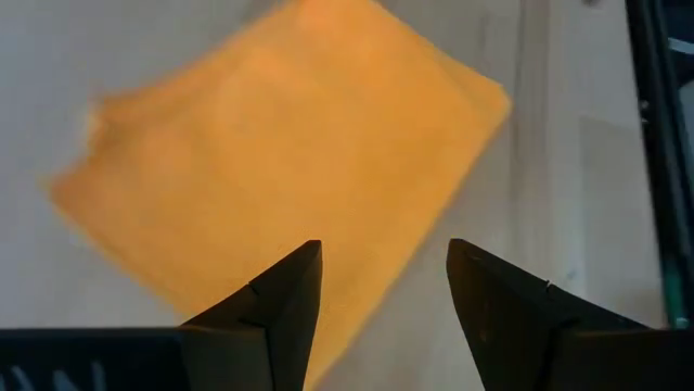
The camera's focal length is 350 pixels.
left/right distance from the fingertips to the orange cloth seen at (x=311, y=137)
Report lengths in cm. Left: 3.2 centimetres.
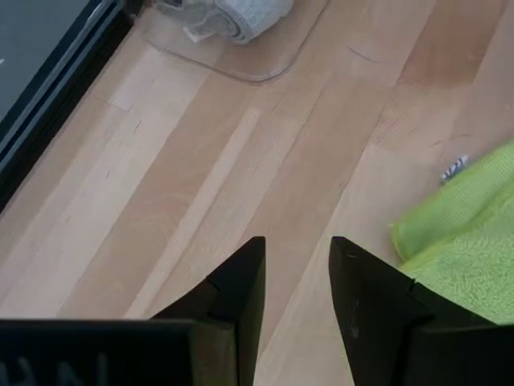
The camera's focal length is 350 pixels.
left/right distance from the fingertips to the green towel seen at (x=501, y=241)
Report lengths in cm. Right: 12.9 centimetres.
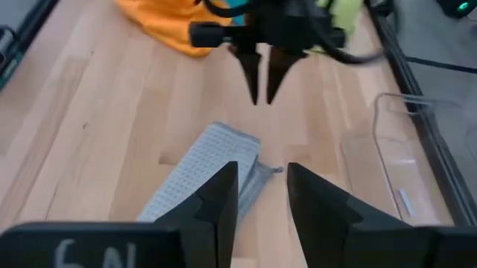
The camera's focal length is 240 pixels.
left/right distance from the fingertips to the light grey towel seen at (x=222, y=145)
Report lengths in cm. Left: 3.5 centimetres.
